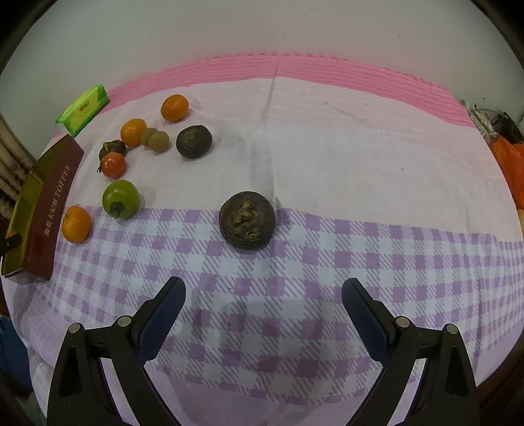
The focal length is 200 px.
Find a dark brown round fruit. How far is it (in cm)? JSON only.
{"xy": [246, 224], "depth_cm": 13.4}
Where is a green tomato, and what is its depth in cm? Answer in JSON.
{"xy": [120, 197], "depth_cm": 14.5}
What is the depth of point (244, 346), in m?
0.119
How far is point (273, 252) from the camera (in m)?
0.145
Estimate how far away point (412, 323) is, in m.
0.060
